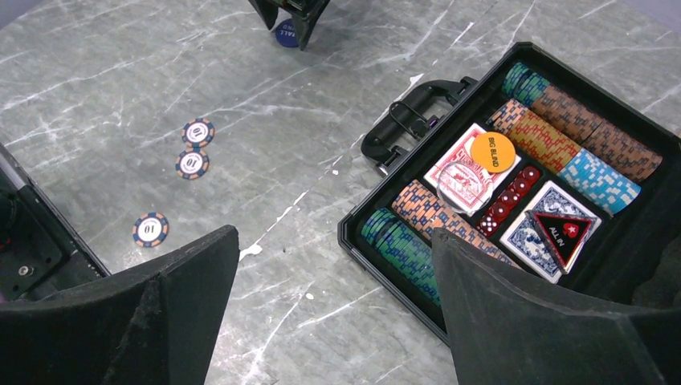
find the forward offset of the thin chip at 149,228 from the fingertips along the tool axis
0.139 metres
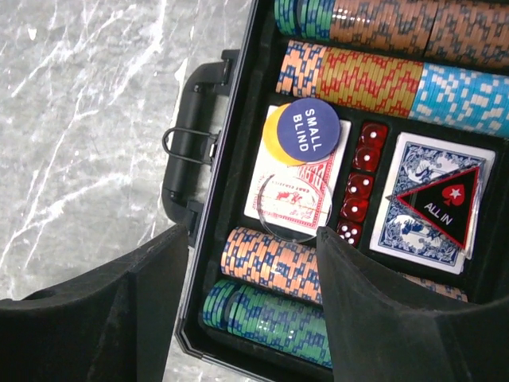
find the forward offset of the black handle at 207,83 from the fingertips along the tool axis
0.167 metres
